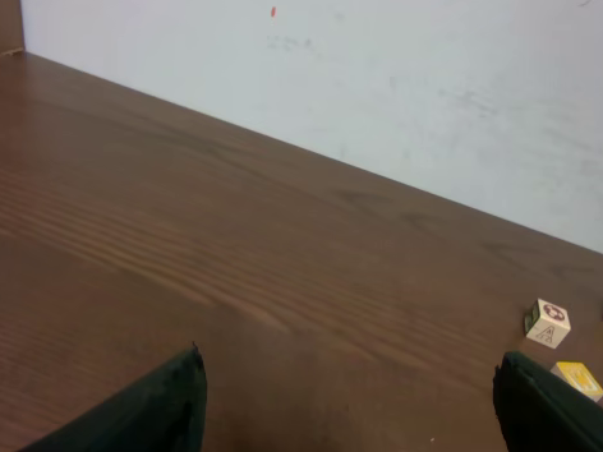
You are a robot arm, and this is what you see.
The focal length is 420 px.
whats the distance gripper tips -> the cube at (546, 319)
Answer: About 35.2 centimetres.
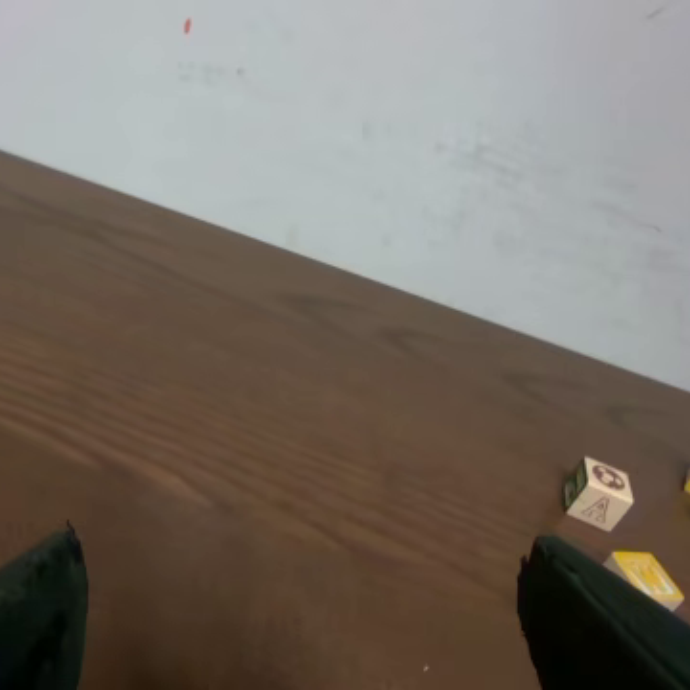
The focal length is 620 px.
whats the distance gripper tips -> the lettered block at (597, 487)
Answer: About 34.6 centimetres.
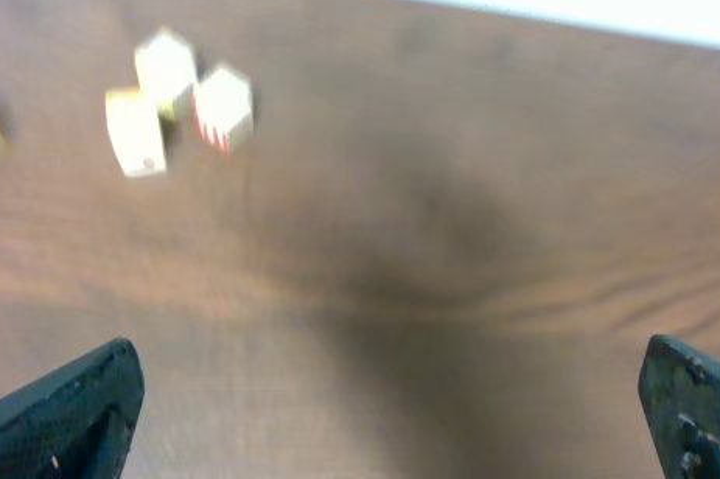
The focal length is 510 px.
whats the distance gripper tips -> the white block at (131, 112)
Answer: About 33.7 centimetres.
